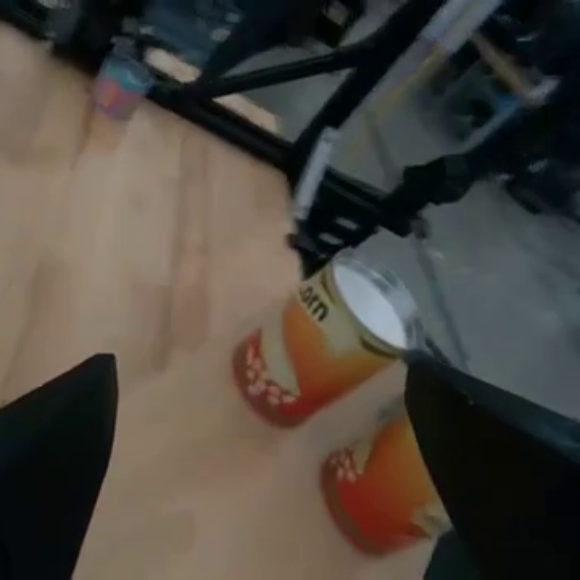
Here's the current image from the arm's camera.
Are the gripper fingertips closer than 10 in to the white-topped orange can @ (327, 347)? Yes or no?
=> Yes.
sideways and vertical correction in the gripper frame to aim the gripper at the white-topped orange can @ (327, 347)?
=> Right by 1.8 in; down by 2.8 in.
